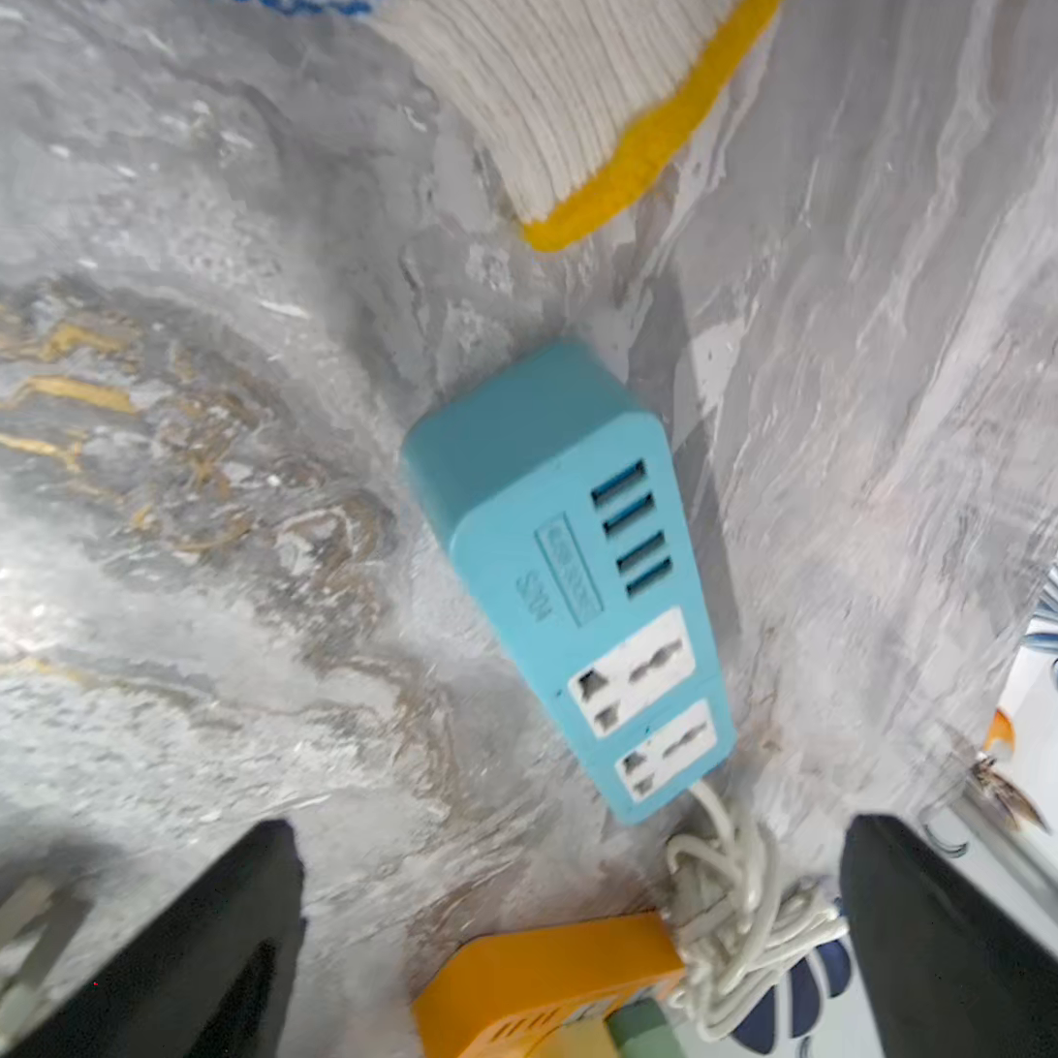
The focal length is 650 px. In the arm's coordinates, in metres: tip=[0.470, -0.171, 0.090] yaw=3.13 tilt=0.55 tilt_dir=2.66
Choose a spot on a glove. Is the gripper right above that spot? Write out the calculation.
Glove: at (571, 75)
Where the gripper would land: (409, 516)
Error right in the picture ≈ 0.039 m
Error up in the picture ≈ 0.080 m
Picture right, in the arm's axes = (cos(yaw), sin(yaw)) = (cos(3.13), sin(3.13)) = (-1.000, 0.012)
Picture up, in the arm's axes = (-sin(yaw), cos(yaw)) = (-0.012, -1.000)
Move = error right × picture right + error up × picture up = 0.039 × (-1.000, 0.012) + 0.080 × (-0.012, -1.000) = (-0.040, -0.080) m
Goal = tip + move = (0.470, -0.171) + (-0.040, -0.080) = (0.430, -0.251) m
Length of the move = √((-0.040)² + (-0.080)²) = 0.089 m
Lined up (within 0.02 m)? 0.089 ≥ 0.02, so no
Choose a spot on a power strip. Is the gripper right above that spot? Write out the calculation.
Power strip: at (550, 507)
Where the gripper would land: (409, 516)
Error right in the picture ≈ 0.022 m
Error up in the picture ≈ 0.017 m
Picture right, in the arm's axes = (cos(yaw), sin(yaw)) = (cos(3.13), sin(3.13)) = (-1.000, 0.012)
Picture up, in the arm's axes = (-sin(yaw), cos(yaw)) = (-0.012, -1.000)
Move = error right × picture right + error up × picture up = 0.022 × (-1.000, 0.012) + 0.017 × (-0.012, -1.000) = (-0.022, -0.017) m
Goal = tip + move = (0.470, -0.171) + (-0.022, -0.017) = (0.448, -0.188) m
Length of the move = √((-0.022)² + (-0.017)²) = 0.028 m
Lined up (within 0.02 m)? 0.028 ≥ 0.02, so no
